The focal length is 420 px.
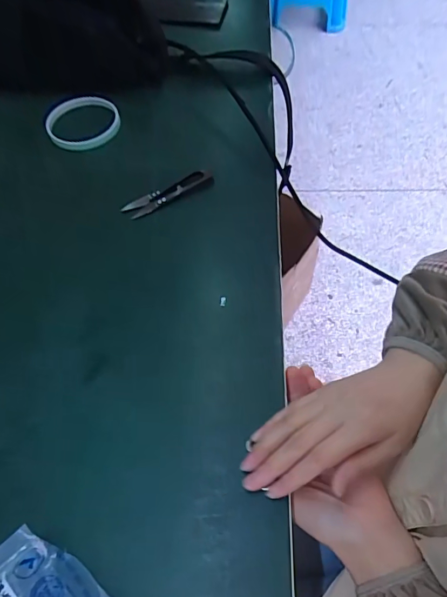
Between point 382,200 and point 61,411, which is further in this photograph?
point 382,200

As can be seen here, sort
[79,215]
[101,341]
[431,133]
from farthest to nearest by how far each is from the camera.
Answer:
[431,133], [79,215], [101,341]

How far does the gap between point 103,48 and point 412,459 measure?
20.94 inches

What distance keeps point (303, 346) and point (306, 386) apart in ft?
2.914

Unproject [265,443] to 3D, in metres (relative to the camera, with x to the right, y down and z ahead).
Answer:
(0.032, 0.110, 0.296)

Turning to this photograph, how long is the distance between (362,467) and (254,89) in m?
0.515

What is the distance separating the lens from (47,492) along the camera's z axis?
11.92 inches

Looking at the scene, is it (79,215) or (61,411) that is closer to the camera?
(61,411)

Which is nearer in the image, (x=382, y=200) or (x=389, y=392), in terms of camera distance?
(x=389, y=392)

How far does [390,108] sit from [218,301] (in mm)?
1723

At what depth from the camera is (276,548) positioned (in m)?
0.263

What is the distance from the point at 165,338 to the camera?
377mm

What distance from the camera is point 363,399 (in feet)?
0.918

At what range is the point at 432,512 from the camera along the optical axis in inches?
9.98

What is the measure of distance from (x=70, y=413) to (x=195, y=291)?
0.154m

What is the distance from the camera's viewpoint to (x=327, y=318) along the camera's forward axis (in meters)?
1.259

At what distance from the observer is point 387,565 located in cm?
25.6

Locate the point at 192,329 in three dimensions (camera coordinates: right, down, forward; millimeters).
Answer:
(-25, 34, 382)

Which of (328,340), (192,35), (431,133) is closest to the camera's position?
(192,35)

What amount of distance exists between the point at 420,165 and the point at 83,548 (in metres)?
1.717

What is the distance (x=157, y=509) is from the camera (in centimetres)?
28.7

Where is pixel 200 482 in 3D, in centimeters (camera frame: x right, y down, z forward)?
(-1.7, 14.2, 30.0)

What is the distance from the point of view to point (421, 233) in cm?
145.5
